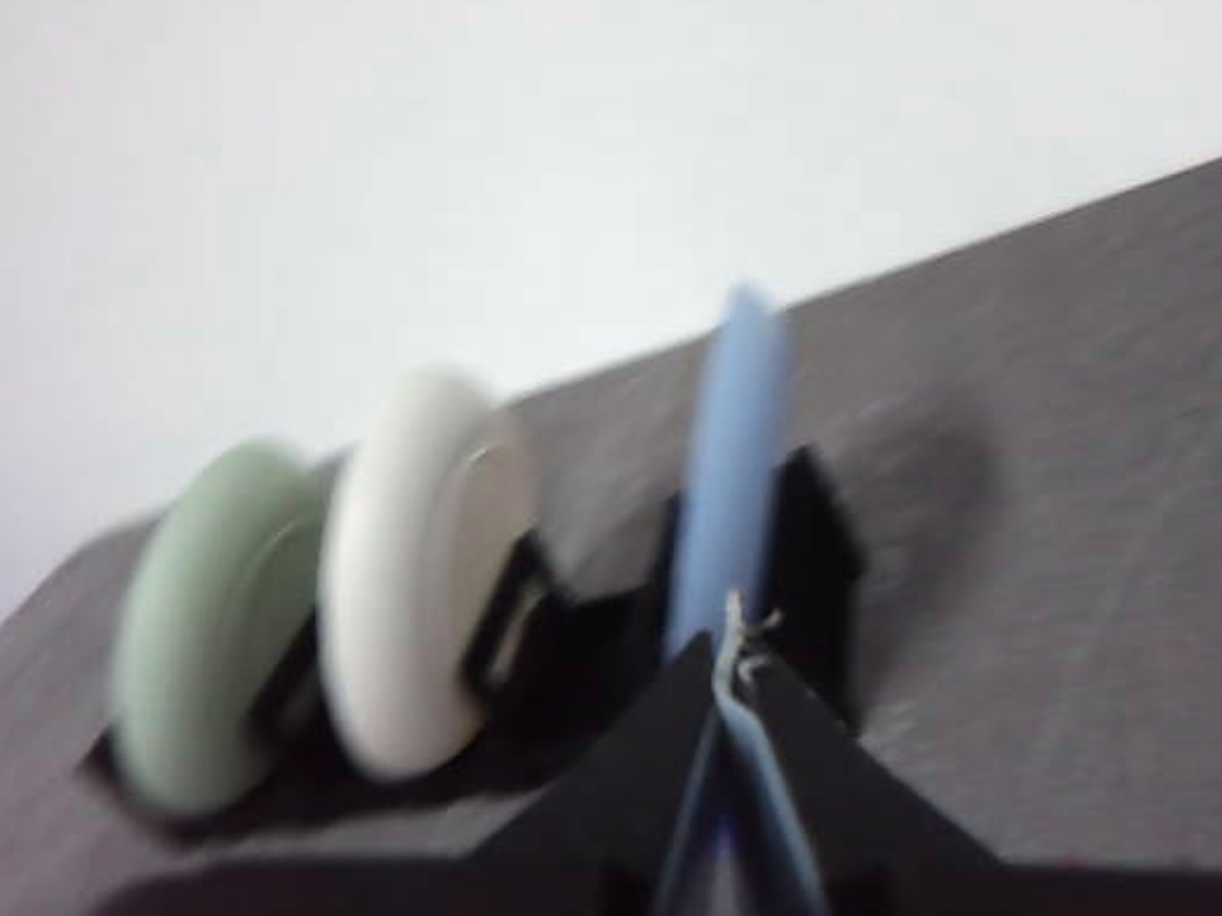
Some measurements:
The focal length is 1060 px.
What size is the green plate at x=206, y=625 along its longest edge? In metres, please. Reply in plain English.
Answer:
A ruler laid along the green plate at x=206, y=625 would read about 0.18 m.
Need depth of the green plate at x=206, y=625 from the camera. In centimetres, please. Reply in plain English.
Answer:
Seen from the camera, the green plate at x=206, y=625 lies at a depth of 49 cm.
